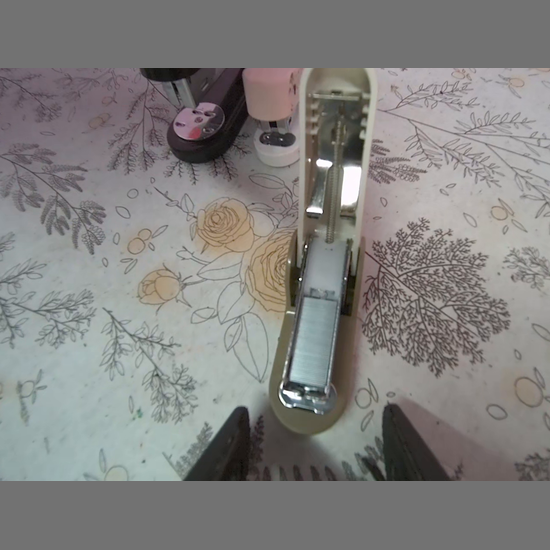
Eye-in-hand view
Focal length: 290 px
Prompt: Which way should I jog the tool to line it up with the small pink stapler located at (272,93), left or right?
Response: Left

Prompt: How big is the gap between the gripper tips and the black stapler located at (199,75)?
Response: 15.0 centimetres

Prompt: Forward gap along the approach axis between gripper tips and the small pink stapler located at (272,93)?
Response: 7.9 centimetres

